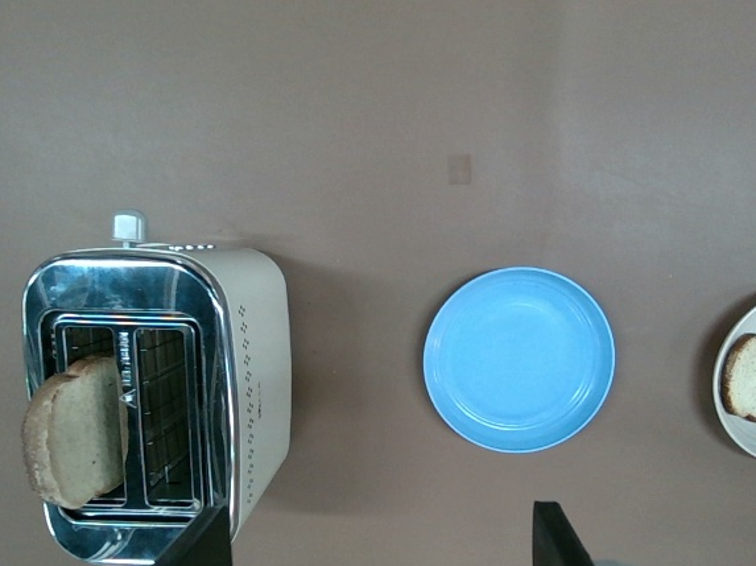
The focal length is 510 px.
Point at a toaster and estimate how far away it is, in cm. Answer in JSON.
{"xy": [191, 319], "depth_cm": 36.2}
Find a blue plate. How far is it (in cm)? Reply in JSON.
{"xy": [520, 348], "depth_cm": 54.2}
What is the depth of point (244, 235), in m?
0.53
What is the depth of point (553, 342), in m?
0.54
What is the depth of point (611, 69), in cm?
50.2
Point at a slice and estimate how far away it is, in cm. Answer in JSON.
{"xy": [77, 418], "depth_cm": 35.9}
